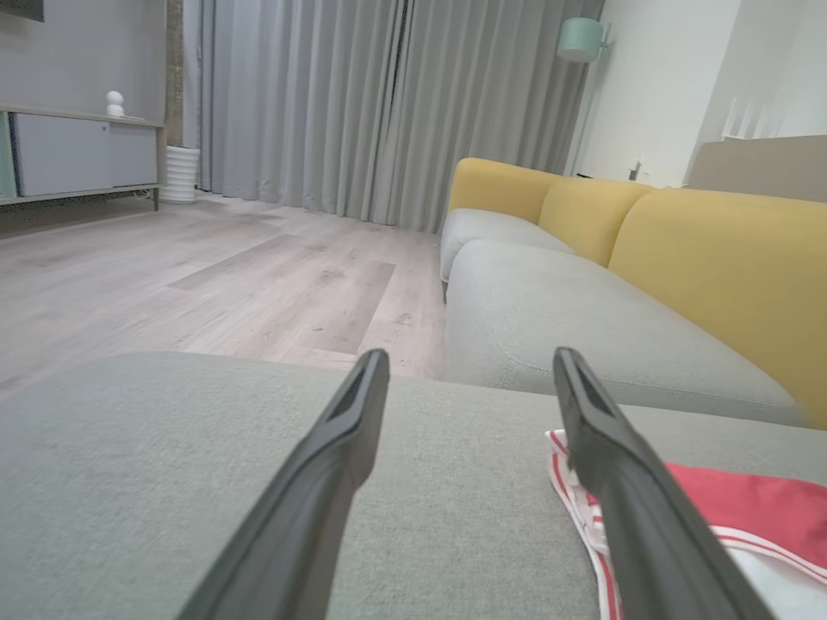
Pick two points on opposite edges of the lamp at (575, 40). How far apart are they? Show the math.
Physical size ≈ 31.1 cm
Edge pixels: (558, 40), (605, 40)
Apparent size = 605 - 558 = 47 px
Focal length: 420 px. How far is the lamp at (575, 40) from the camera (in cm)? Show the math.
Distance = focal length · physical size / apparent size = 420 · 31.1 / 47 = 277.9 cm
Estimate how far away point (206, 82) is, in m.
3.176
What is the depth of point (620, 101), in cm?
261.9
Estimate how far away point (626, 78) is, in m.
2.571
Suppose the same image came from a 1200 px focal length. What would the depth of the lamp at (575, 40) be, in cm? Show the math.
Distance = focal length · physical size / apparent size = 1200 · 31.1 / 47 = 794.0 cm
